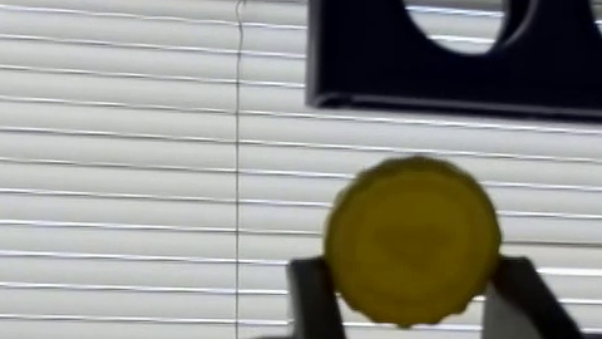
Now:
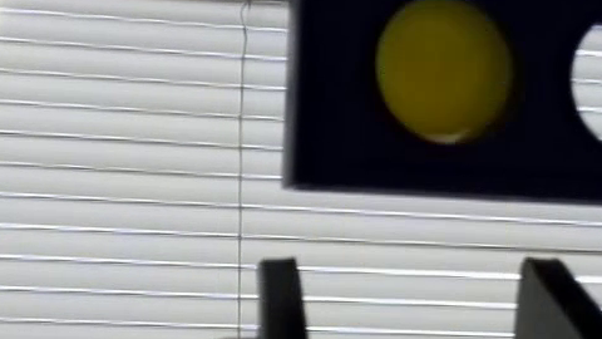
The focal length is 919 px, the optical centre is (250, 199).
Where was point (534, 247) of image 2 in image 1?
[531, 241]
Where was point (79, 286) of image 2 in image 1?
[77, 282]
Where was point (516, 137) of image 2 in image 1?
[538, 48]
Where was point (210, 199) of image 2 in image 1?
[207, 193]
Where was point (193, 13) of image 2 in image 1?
[189, 9]
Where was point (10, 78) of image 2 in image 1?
[7, 74]
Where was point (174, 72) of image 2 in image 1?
[171, 67]
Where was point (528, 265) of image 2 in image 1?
moved
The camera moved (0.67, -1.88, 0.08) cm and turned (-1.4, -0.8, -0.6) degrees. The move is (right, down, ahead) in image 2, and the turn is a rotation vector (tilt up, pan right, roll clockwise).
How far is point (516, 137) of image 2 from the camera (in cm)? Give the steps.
In image 1: (538, 48)
Lens distortion: small
With the camera's turn undone = (538, 48) rotated by (1.4, 0.8, 0.6) degrees = (555, 27)
Disparity in y = 27 − 137 = -110 px
Pixels from centre = 27 − 199 = -172 px
Depth = (focal length × move down − pixels from centre × move ahead) ÷ disparity = (919 × (-1.88) − (-172) × 0.08) ÷ (-110) = (-1727.72 − (-13.76)) ÷ (-110) = -1713.96 ÷ (-110) = 15.6 cm
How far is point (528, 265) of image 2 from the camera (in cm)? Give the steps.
In image 1: it moved, so can't triangulate
Depth ≈ 16.2 cm
